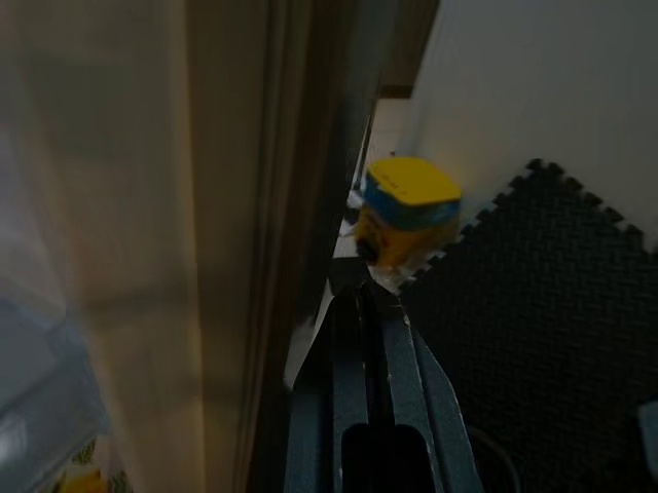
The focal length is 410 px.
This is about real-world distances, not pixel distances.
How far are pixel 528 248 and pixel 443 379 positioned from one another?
0.801m

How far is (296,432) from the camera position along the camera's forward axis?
0.068m

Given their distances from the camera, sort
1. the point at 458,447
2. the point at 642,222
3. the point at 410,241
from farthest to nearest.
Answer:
the point at 410,241 > the point at 642,222 > the point at 458,447

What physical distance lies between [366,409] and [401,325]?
0.019m

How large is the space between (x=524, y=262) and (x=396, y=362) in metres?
0.802

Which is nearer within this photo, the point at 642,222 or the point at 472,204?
the point at 642,222

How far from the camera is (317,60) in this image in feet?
0.232

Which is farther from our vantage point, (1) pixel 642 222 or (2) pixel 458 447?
(1) pixel 642 222

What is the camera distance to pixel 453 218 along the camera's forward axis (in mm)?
1016

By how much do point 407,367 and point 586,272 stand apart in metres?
0.779

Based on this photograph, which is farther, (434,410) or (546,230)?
(546,230)

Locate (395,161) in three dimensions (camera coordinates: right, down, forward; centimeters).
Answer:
(16.7, -21.2, 103.0)

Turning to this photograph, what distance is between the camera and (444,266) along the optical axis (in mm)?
934

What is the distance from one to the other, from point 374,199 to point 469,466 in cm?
91.0

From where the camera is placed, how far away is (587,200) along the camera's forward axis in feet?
2.414

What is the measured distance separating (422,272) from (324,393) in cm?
91.4

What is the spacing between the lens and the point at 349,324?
8.5 cm

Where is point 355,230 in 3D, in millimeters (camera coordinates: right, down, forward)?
(67, -41, 1040)

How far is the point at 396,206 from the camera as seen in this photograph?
92.1cm

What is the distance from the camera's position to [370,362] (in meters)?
0.077

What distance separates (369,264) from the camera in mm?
1009

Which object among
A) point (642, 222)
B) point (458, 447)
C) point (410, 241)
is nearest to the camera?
point (458, 447)

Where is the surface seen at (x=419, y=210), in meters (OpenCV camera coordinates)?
(0.206, -0.083, 0.931)
